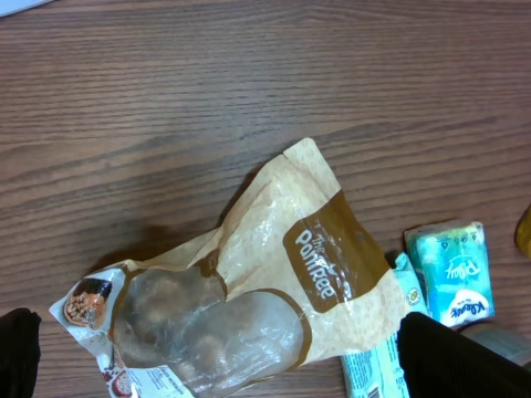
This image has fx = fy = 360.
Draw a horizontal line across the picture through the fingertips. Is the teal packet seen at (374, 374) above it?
No
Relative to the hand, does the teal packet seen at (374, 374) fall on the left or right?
Right
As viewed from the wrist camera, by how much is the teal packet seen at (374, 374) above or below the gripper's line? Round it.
16 centimetres down
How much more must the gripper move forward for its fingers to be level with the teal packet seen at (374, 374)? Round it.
12 centimetres
